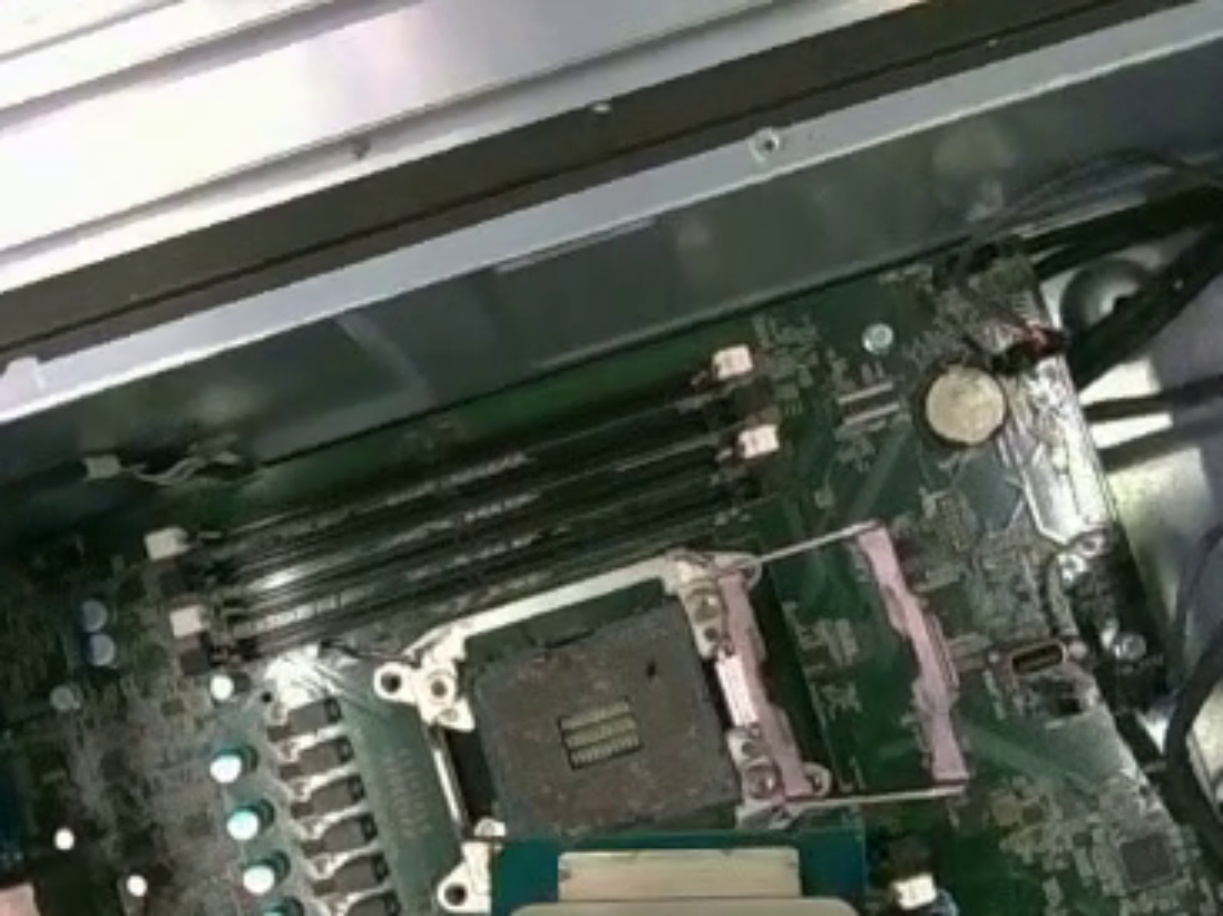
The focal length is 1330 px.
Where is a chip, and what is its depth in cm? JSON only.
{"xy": [599, 727], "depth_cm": 33.3}
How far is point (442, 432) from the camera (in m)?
0.342
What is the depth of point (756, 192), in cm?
20.1
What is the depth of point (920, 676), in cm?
33.5
